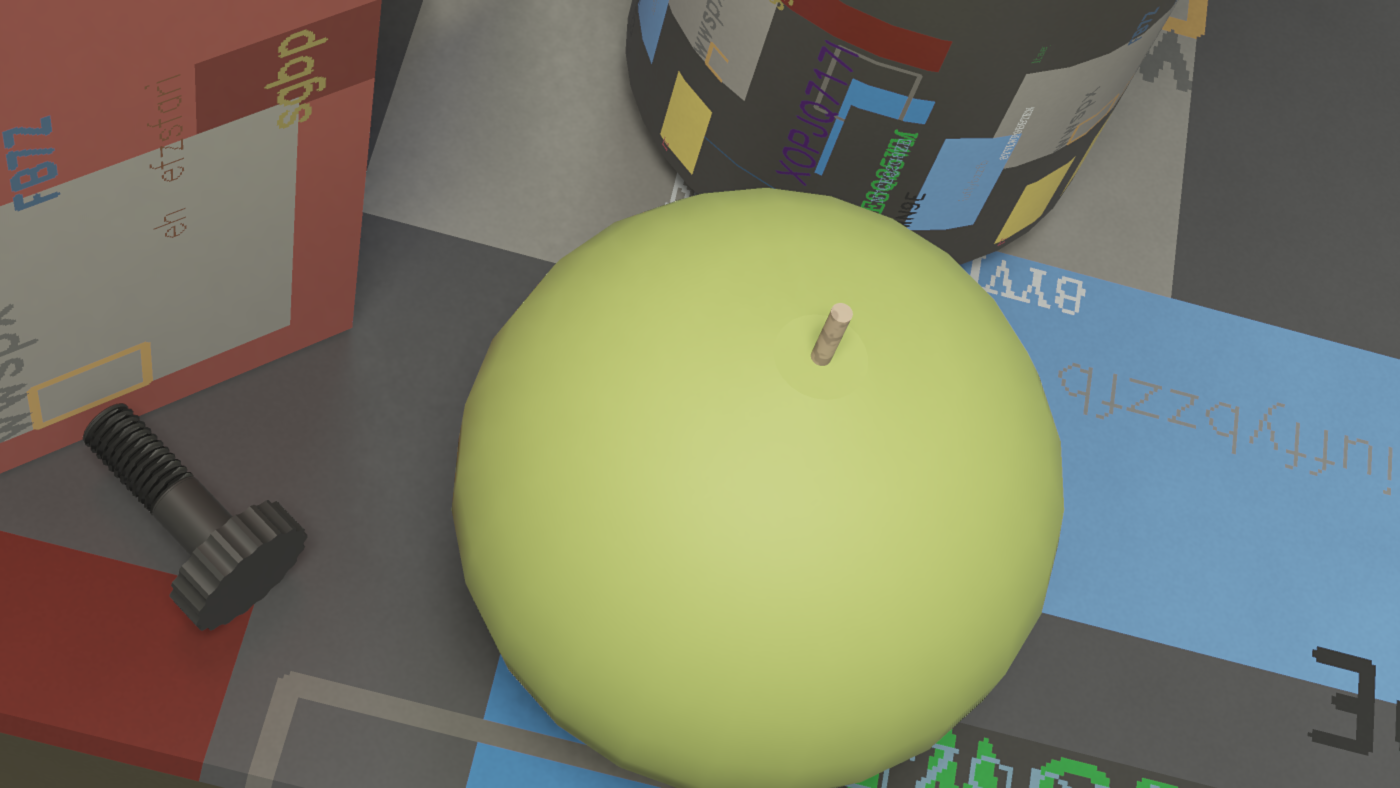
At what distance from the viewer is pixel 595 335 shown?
0.259 m

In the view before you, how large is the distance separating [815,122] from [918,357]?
6.5 centimetres

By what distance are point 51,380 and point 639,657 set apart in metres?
0.093

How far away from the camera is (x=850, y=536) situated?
9.83 inches

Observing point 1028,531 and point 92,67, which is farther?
point 1028,531

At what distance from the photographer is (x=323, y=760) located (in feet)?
0.971

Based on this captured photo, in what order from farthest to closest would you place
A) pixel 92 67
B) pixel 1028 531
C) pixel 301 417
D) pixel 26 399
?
1. pixel 301 417
2. pixel 26 399
3. pixel 1028 531
4. pixel 92 67

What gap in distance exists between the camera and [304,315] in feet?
1.035

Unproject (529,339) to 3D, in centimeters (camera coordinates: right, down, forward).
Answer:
(-2.1, -0.7, 26.7)

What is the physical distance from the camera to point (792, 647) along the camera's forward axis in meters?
0.251

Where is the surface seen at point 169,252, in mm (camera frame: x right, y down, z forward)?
(-68, -18, 281)

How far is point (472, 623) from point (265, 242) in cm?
6.1

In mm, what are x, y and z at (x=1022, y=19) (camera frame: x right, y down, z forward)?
(42, -49, 288)

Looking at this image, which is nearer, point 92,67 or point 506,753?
point 92,67

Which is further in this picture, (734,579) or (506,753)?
(506,753)

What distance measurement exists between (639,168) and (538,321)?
88 millimetres

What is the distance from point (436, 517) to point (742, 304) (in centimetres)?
7.8

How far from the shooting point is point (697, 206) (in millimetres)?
275

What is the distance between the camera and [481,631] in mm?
309

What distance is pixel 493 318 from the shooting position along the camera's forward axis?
0.333m

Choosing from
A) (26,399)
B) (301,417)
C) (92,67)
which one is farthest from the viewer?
(301,417)

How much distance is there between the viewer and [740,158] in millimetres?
329

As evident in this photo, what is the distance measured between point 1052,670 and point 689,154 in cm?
9.5
